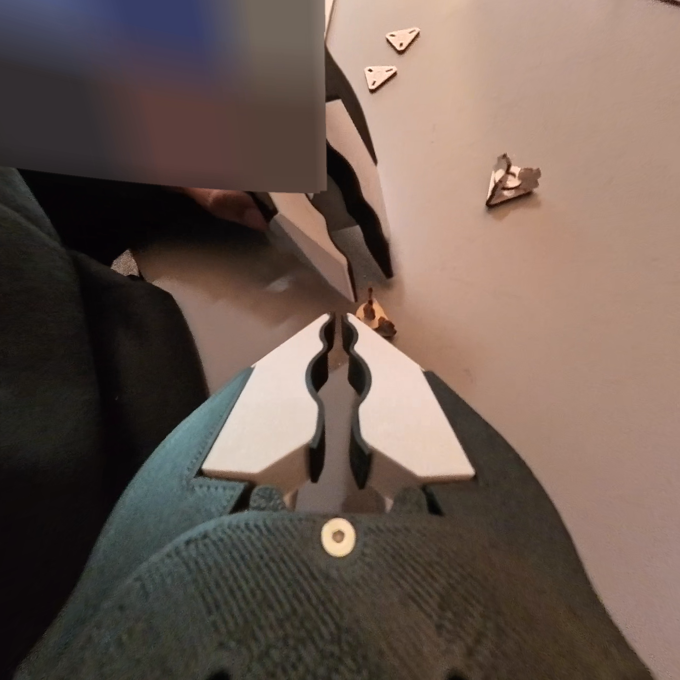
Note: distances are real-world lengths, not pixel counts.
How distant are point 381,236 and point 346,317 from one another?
68mm

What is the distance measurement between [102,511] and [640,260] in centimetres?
31.0

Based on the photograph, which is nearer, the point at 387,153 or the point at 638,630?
the point at 638,630

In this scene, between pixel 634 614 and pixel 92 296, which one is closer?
pixel 634 614

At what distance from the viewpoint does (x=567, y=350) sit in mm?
157

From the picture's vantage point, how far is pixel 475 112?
8.66 inches

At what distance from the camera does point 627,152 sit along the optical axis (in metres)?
0.183

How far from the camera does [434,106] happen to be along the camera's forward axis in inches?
9.10

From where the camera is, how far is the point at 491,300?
17.5cm

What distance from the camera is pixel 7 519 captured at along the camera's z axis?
106 mm

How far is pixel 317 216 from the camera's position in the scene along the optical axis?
5.90 inches

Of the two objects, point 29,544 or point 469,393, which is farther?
point 469,393

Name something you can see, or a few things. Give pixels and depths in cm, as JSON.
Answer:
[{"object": "wooden assembly", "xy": [375, 318], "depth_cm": 17.4}]

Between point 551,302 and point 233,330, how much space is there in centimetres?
20.7

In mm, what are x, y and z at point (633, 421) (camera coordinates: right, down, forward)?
(145, 40, 141)

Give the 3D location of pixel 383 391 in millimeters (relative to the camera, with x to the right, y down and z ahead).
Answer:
(13, 16, 86)

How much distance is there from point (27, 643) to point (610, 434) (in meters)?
0.260

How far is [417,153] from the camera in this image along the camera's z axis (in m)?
0.221
